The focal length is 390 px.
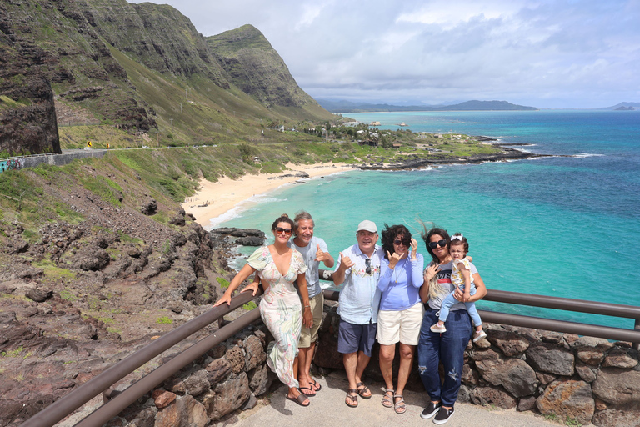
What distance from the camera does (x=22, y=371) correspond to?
191 inches

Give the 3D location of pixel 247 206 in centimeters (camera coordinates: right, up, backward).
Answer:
(-831, 82, -4466)

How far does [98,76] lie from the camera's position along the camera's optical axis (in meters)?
54.1

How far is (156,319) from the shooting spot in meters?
11.3

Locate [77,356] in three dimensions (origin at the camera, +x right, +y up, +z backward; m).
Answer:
(-3.75, -2.21, -5.99)

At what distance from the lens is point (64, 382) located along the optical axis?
4.03 metres

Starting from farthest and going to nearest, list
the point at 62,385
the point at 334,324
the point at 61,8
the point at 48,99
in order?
the point at 61,8
the point at 48,99
the point at 334,324
the point at 62,385

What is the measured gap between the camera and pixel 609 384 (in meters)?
4.21

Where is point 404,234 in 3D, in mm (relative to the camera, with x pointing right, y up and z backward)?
(959, -241, -4391)

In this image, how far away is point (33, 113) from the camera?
25.3m

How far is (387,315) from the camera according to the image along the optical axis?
454cm

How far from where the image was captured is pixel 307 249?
4711 mm

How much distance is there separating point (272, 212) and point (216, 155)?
83.9 feet

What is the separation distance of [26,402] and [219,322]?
1.85 meters

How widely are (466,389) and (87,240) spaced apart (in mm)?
16776

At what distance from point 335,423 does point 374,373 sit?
38.6 inches

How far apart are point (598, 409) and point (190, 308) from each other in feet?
39.9

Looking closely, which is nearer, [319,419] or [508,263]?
[319,419]

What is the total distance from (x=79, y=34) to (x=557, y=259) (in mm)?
77583

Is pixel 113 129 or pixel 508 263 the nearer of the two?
pixel 508 263

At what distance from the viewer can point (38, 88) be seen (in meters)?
26.5

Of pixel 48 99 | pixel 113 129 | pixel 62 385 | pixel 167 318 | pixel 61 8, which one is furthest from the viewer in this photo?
pixel 61 8

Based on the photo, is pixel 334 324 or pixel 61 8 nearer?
pixel 334 324
